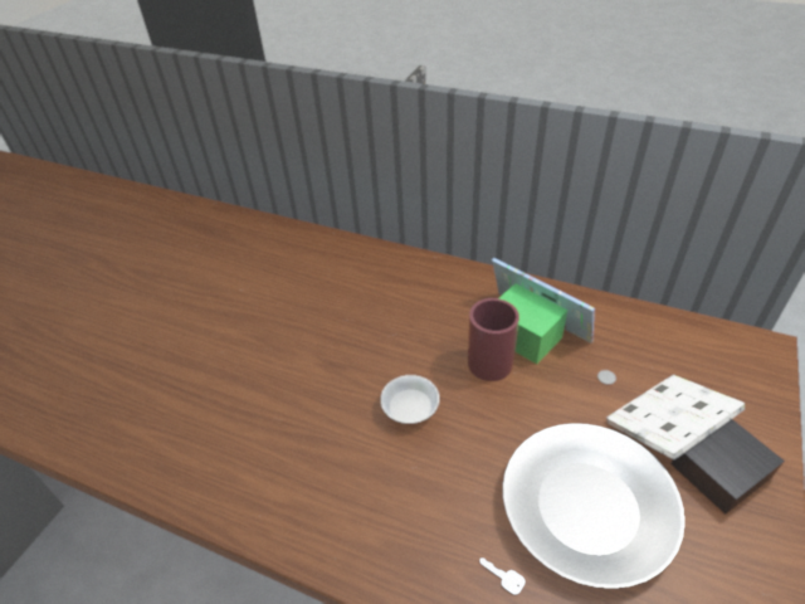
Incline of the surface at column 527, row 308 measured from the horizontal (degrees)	0 degrees
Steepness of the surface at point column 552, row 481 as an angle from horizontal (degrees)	1 degree
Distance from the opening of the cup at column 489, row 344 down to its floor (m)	0.09 m
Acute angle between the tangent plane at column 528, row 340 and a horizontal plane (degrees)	90 degrees
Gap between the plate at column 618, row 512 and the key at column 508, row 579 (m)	0.03 m
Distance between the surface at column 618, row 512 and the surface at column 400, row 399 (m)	0.30 m
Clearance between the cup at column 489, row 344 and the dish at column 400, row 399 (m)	0.06 m
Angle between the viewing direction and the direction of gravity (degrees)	46 degrees
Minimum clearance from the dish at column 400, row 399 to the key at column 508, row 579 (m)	0.18 m
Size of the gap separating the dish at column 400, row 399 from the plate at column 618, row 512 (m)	0.11 m
